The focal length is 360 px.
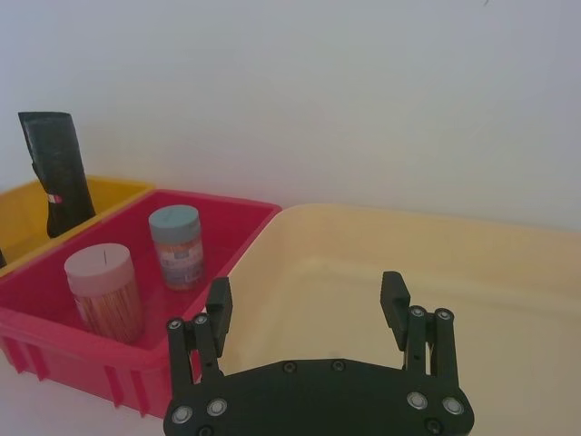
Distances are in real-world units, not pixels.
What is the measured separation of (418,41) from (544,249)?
0.750 ft

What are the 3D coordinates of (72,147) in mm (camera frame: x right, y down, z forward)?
(-253, -81, 407)

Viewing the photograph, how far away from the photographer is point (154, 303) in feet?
1.191

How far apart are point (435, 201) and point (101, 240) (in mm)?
360

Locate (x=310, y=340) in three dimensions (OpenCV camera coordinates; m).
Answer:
(0.017, 0.111, 0.323)

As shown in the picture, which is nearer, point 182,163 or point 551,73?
point 551,73

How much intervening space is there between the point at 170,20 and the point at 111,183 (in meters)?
0.226

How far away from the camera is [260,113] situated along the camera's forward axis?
0.412 meters

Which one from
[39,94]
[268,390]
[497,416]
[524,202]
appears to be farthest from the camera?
[39,94]

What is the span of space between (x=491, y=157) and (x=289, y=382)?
0.323m

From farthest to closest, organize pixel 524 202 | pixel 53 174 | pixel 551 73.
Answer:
pixel 53 174, pixel 524 202, pixel 551 73

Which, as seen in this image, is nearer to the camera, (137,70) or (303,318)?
(303,318)

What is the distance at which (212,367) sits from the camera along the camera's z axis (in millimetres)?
129

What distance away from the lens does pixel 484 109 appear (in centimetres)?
32.6

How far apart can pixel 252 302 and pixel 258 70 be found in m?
0.245

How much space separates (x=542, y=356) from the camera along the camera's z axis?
295 millimetres

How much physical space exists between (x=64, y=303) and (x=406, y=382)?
13.53 inches

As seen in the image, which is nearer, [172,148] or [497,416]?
[497,416]

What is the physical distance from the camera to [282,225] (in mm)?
384

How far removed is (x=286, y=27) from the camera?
0.353m

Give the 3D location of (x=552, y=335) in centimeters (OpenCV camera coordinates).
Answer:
(23.2, 10.5, 31.4)

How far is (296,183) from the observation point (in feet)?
1.439

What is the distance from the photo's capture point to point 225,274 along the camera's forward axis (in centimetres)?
29.0
